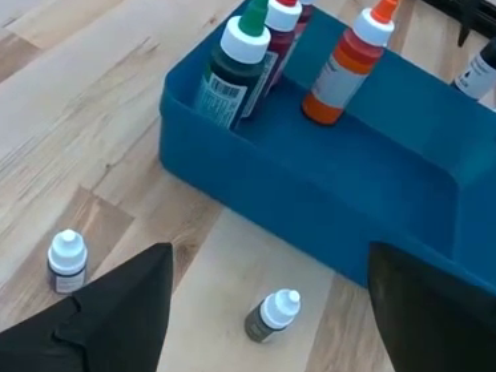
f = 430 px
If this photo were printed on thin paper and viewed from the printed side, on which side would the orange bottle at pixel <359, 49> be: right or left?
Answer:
right
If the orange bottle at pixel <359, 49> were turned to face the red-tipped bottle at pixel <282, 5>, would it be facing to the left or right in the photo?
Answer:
left
